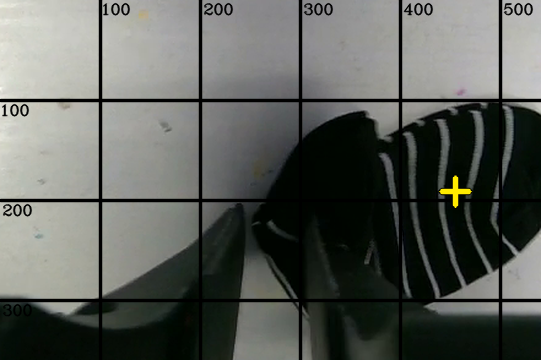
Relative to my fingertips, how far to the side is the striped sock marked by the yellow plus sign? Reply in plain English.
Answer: For the striped sock marked by the yellow plus sign: 2.6in to the right.
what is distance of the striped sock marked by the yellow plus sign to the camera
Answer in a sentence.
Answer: It's about 6.9in away.
